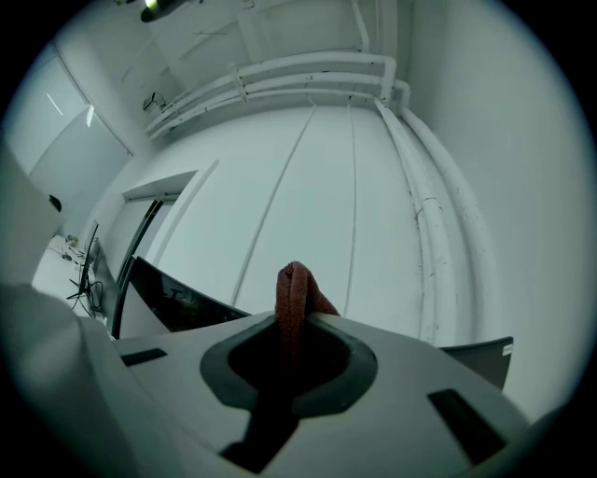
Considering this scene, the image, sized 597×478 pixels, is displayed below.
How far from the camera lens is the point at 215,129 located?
118.5 cm

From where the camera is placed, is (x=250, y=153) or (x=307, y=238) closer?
(x=307, y=238)

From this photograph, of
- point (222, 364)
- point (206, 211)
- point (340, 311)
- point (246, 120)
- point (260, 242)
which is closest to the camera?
point (222, 364)

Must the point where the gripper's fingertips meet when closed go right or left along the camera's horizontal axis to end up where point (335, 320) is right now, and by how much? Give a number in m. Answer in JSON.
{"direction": "right", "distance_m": 0.033}

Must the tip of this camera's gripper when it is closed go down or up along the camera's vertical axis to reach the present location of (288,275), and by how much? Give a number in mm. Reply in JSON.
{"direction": "up", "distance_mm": 27}

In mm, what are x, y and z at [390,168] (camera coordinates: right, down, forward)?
(408, -310, 502)

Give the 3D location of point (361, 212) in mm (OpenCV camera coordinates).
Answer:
(214, -92, 429)

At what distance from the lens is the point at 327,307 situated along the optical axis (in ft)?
0.351

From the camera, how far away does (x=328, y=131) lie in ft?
2.312

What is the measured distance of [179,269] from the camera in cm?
45.1

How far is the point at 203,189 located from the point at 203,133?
4.241 ft

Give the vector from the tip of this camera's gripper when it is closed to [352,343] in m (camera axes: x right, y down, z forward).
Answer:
(0.036, -0.001, -0.047)

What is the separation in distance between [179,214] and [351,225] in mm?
764

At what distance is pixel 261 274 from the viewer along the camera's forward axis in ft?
1.292

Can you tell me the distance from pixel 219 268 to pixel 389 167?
0.773 m

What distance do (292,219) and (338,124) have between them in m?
0.787

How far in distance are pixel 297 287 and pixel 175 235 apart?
27.89 inches

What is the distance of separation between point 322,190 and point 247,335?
503mm

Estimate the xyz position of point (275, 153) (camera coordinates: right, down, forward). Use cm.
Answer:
(-10.3, -45.3, 66.3)

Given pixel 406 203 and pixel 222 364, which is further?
pixel 406 203

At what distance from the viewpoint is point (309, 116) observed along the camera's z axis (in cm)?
86.8

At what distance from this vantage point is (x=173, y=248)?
0.503m

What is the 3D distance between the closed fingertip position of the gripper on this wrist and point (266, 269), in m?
0.303

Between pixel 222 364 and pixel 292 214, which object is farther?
pixel 292 214

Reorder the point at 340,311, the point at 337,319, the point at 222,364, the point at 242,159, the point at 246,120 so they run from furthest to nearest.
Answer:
the point at 246,120, the point at 242,159, the point at 340,311, the point at 337,319, the point at 222,364

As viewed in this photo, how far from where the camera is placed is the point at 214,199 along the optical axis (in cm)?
58.5

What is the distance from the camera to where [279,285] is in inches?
3.99
